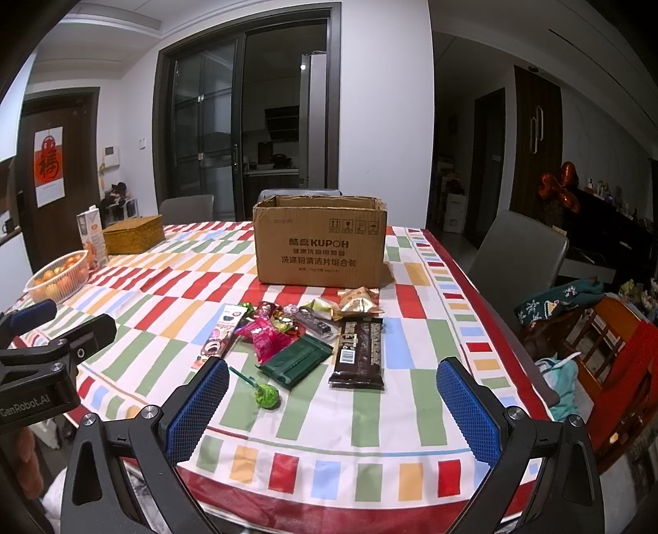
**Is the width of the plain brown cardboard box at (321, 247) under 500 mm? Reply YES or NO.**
YES

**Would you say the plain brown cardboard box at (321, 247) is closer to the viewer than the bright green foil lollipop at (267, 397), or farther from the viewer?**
farther

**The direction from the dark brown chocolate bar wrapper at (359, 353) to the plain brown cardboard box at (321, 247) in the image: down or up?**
up

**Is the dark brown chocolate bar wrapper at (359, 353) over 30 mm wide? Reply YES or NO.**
YES

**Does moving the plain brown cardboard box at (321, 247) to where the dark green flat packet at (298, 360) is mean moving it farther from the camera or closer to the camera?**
closer

